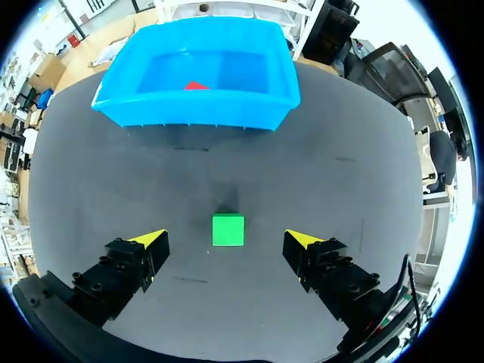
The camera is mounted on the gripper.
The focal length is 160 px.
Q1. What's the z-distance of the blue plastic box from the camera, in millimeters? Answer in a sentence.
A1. It's 204 mm away.

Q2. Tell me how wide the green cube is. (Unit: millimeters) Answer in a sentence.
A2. My estimate is 28 mm.

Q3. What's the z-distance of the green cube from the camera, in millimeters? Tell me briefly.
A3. Around 142 mm.

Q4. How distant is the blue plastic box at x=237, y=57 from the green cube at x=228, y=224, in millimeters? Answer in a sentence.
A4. My estimate is 244 mm.

